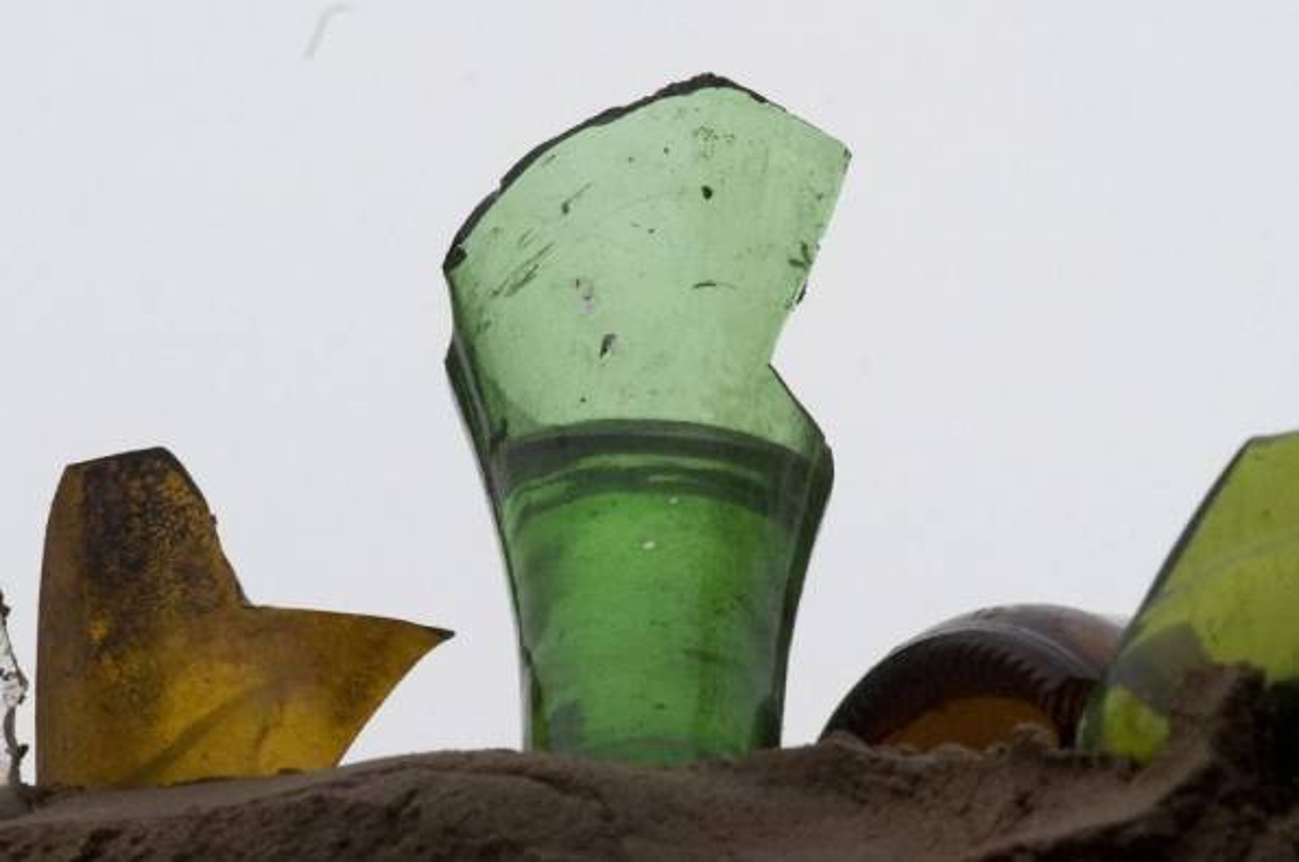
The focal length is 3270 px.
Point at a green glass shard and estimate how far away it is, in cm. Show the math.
Pixel: (649, 417)
Edges: (642, 758), (656, 97)
Apparent size = √((656 - 642)² + (758 - 97)²) = 661 px
Physical size ≈ 11.0 cm
Depth = focal length × physical size / apparent size = 3270 × 11.0 / 661 = 54.4 cm
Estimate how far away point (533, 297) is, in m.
0.549
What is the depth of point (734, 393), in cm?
54.2
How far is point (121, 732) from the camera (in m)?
0.543
